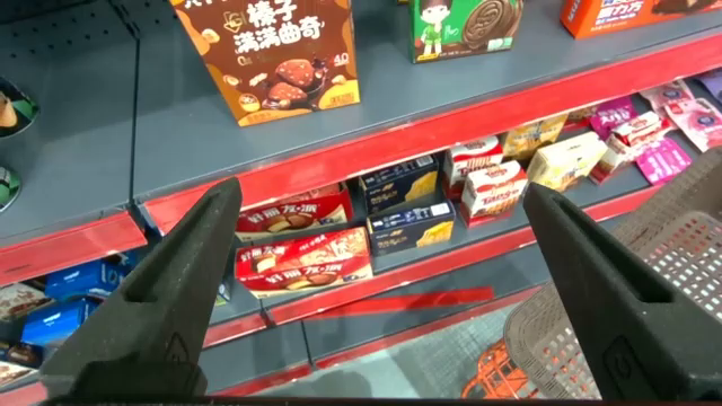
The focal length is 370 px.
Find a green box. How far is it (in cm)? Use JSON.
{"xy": [459, 27], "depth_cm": 39.1}
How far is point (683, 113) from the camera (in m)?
0.866
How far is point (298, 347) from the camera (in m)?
1.074
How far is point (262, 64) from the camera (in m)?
0.337
